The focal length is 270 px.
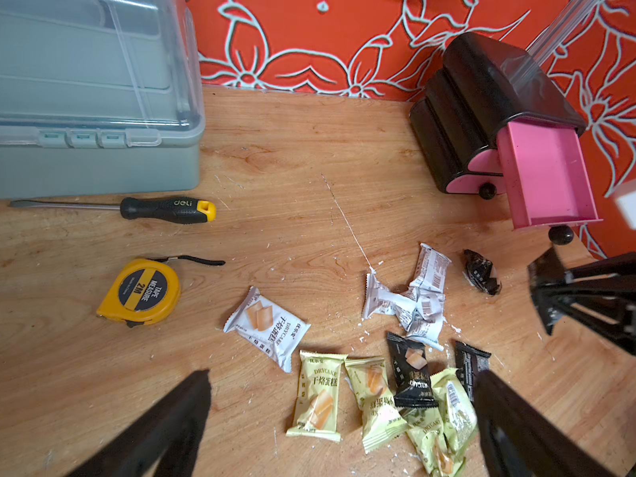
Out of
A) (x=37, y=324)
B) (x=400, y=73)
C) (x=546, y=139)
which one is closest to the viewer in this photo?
(x=37, y=324)

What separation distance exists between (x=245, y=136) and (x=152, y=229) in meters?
0.196

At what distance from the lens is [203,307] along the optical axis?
30.9cm

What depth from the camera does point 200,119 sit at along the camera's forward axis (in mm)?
282

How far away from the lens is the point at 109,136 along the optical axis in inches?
9.80

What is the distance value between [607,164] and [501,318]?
479 mm

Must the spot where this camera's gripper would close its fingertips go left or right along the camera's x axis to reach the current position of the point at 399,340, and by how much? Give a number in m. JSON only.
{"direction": "right", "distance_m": 0.097}

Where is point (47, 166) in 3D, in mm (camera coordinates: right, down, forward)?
(-255, -64, 272)

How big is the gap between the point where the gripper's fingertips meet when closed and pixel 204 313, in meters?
0.248

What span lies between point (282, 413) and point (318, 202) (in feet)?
0.854

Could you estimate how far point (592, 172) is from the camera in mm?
575

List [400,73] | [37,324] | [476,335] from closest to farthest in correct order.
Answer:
1. [37,324]
2. [476,335]
3. [400,73]

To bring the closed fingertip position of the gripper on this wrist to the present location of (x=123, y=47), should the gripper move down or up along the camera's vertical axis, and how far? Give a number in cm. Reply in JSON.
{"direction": "up", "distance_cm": 18.7}

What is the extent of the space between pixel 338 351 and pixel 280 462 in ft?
0.365

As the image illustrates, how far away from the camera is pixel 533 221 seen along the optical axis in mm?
367

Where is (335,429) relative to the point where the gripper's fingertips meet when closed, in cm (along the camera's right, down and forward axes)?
(1.1, 12.9, 17.4)

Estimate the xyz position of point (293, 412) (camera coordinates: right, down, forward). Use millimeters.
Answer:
(-24, 168, 283)

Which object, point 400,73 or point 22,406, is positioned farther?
point 400,73

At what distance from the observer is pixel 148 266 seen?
11.64 inches

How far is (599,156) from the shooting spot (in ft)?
1.832

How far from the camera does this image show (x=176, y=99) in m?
0.261

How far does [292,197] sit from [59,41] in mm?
262

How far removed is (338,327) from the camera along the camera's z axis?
33.5 centimetres

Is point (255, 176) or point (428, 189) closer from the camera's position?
point (255, 176)

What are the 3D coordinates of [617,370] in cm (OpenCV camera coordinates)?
(50.3, 20.8, 41.4)

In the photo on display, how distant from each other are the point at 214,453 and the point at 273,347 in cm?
9.5

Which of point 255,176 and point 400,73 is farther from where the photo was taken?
point 400,73
